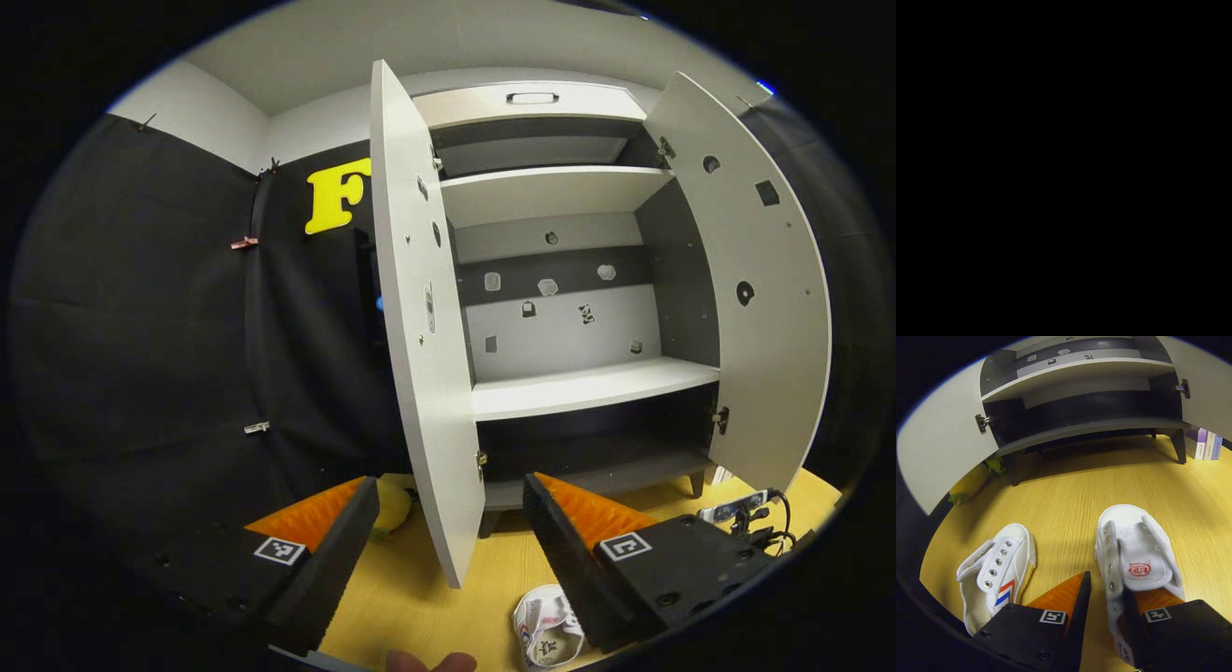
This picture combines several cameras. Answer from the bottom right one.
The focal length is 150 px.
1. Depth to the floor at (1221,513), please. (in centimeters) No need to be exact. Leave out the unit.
15
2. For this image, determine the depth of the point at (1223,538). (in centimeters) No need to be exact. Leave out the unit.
12
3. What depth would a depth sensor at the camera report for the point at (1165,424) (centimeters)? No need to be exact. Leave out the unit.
22
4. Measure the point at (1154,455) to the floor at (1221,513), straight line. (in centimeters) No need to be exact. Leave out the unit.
26
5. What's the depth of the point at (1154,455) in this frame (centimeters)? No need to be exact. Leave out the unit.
34
